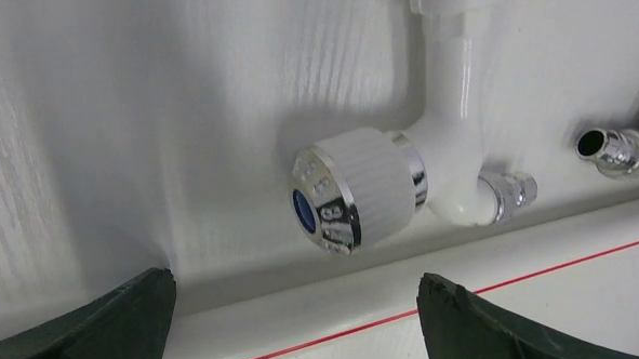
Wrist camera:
approach-axis distance from the jaw tips to the pipe at <620, 154> - 60 mm
gripper lateral delta to the pipe at <620, 154> - Right 143 mm
